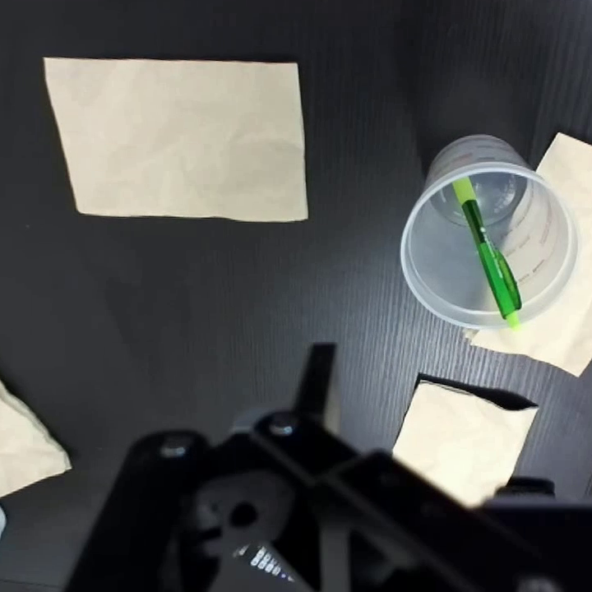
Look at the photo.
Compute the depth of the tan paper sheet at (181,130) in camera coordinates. The camera is 401 millimeters from the tan paper sheet at (181,130).
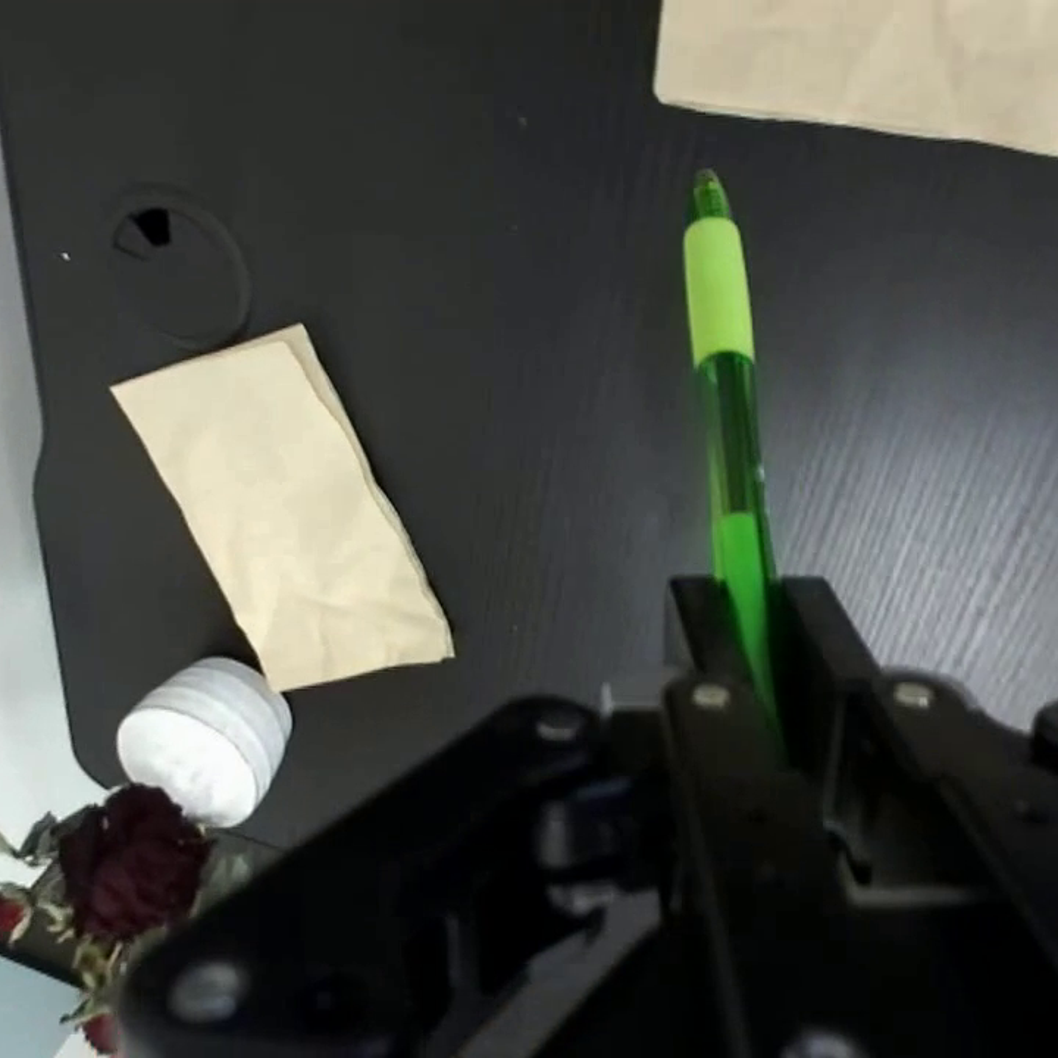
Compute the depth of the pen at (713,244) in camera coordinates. The camera is 189 millimeters from the pen at (713,244).
